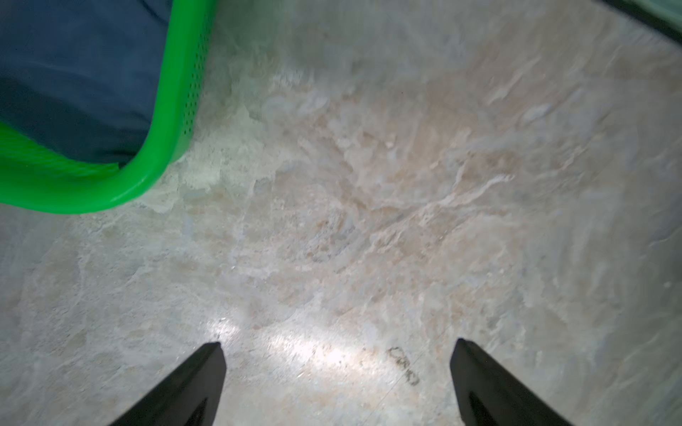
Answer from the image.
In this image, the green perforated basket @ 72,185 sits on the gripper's left.
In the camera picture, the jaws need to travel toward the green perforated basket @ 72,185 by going up.
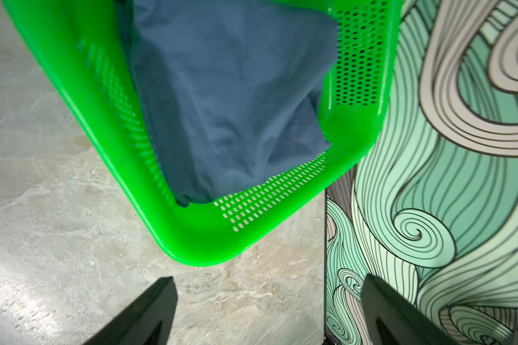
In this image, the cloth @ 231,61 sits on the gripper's left.
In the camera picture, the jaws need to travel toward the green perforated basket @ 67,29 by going up.
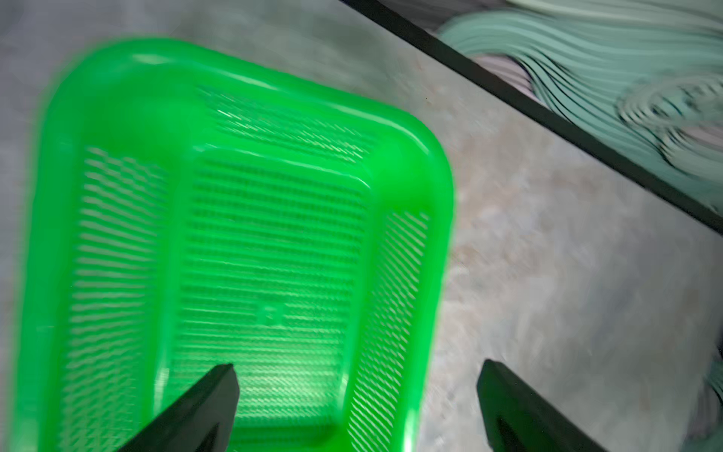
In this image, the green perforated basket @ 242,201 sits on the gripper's left.
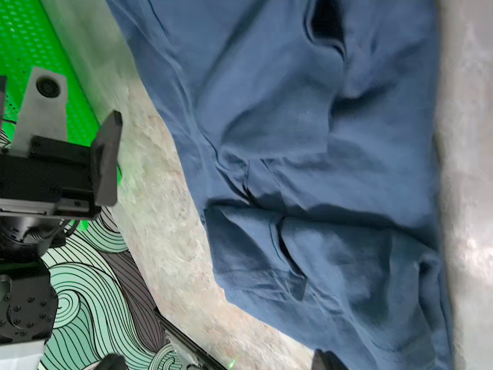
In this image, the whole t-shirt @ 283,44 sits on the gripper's right.
